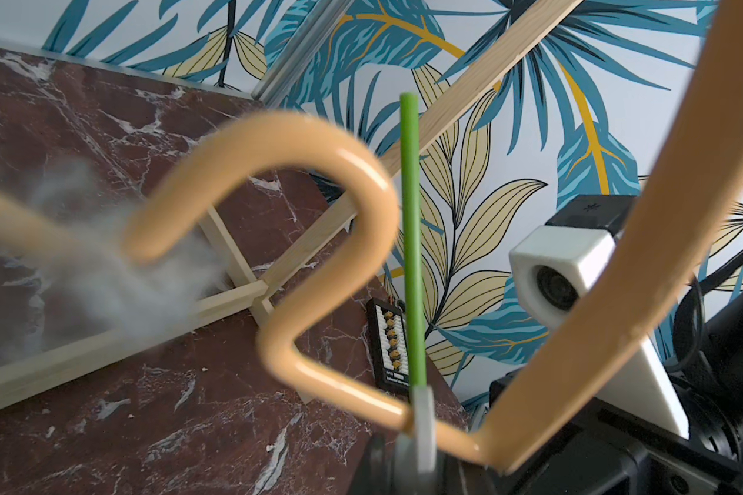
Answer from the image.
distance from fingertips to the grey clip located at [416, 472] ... 15 millimetres
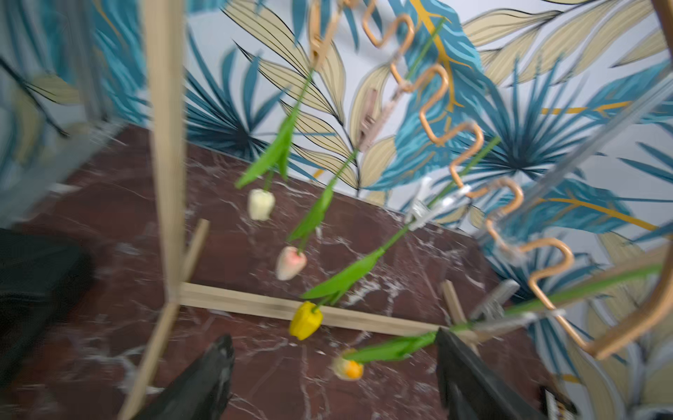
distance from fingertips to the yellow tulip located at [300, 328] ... 252 millimetres
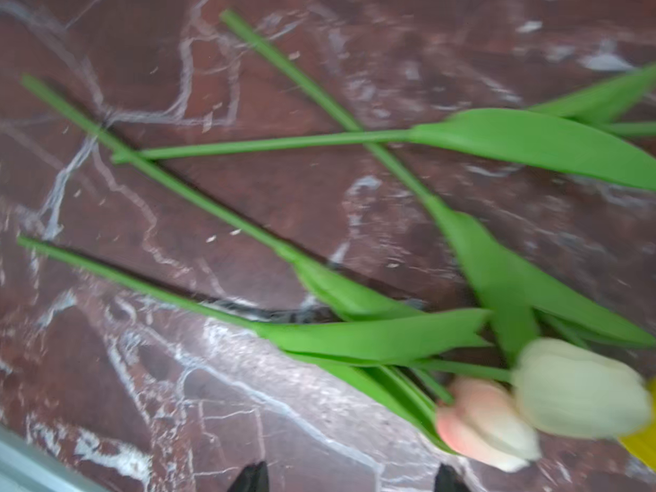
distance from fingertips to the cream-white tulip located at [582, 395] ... 102 millimetres
